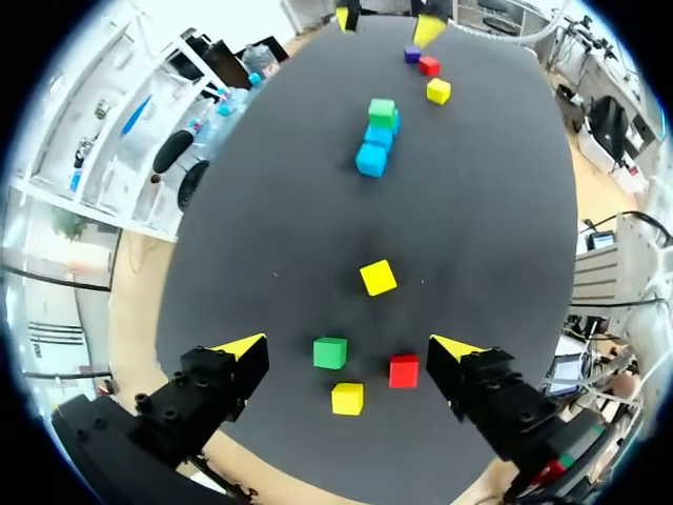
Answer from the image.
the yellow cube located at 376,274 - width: 3.0 cm.
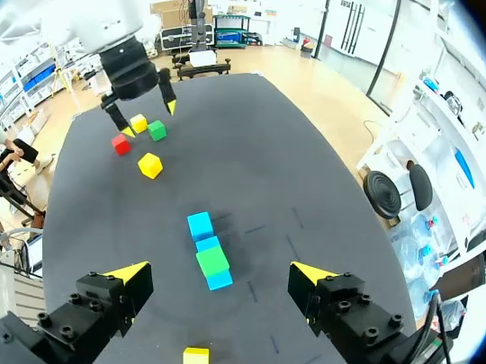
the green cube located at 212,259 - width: 3.0 cm.
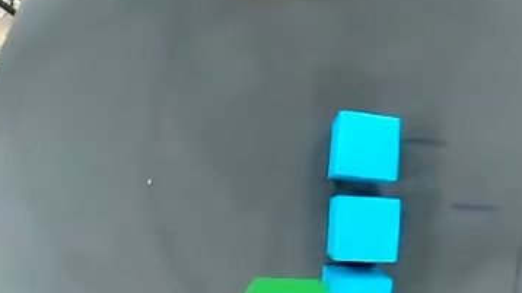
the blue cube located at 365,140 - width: 3.2 cm.
